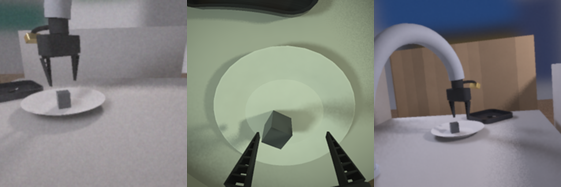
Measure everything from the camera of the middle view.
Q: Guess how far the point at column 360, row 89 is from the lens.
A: It's 199 millimetres away.
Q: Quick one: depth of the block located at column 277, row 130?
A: The depth is 178 millimetres.
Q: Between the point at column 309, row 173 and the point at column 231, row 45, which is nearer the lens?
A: That's the point at column 231, row 45.
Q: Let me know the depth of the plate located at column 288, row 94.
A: The depth is 202 millimetres.
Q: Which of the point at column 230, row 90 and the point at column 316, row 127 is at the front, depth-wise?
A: Going with the point at column 230, row 90.
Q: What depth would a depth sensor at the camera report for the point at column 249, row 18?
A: Roughly 158 millimetres.
